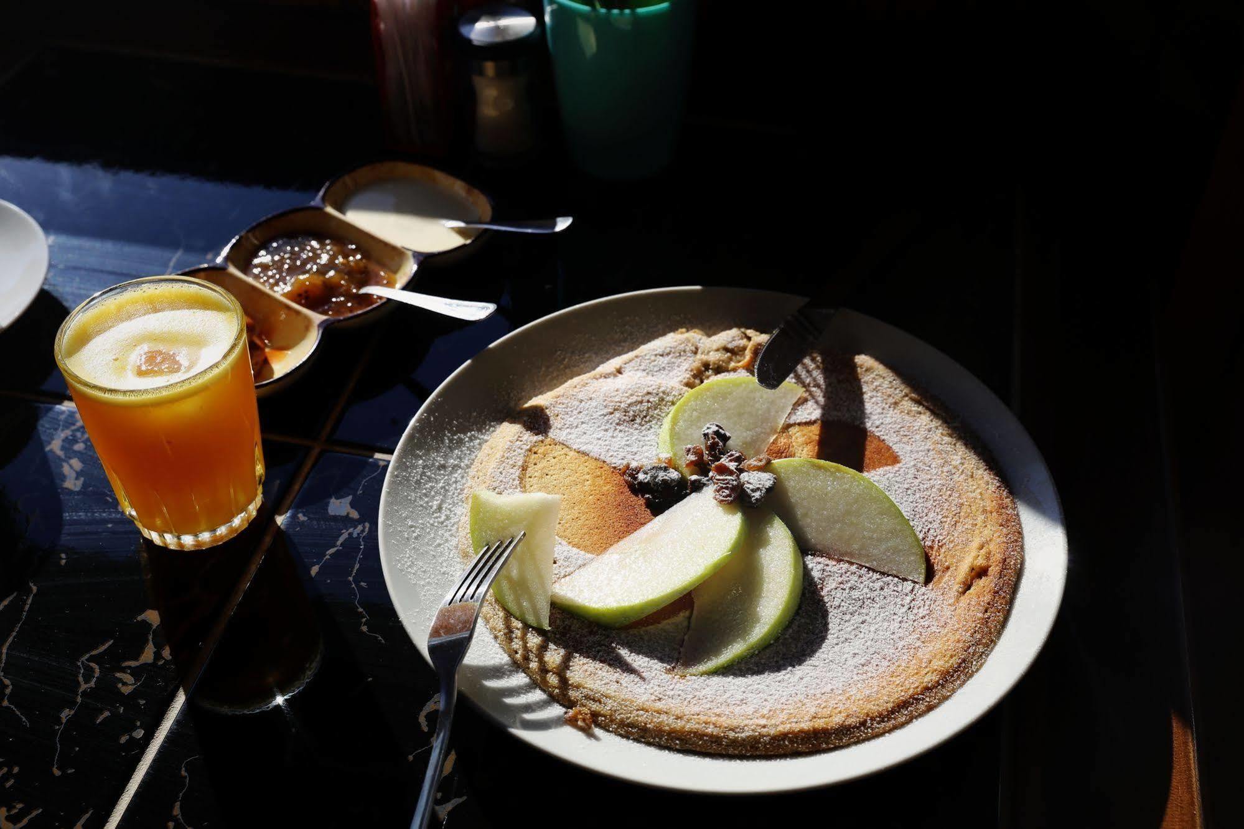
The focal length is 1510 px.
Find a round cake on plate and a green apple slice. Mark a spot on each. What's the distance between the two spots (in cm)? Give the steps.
Round cake on plate: pixel (844, 602), depth ≈ 58.0 cm
Green apple slice: pixel (654, 561), depth ≈ 58.1 cm
Offset in the image plane ≈ 7.4 cm
Depth offset = 58.1 - 58.0 = 0.1 cm
Straight-line distance = √(offset in the image plane² + depth offset²) = √(7.4² + 0.1²) = 7.4 cm
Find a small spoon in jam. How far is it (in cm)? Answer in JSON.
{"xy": [434, 302], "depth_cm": 70.5}
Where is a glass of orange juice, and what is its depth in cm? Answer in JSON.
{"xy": [168, 406], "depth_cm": 56.6}
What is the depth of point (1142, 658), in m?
0.599
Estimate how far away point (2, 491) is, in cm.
64.2
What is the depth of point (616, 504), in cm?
62.1
